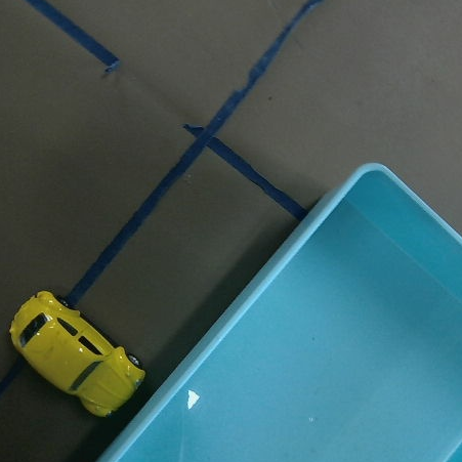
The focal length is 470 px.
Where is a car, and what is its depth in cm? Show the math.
Pixel: (57, 341)
Endpoints: (19, 310), (128, 398)
Apparent size = sqrt((128 - 19)^2 + (398 - 310)^2) = 140 px
Real size ≈ 10.4 cm
Depth = focal length * real size / apparent size = 470 * 10.4 / 140 = 34.9 cm
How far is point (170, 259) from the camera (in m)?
0.38
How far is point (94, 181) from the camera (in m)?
0.38
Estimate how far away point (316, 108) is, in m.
0.39
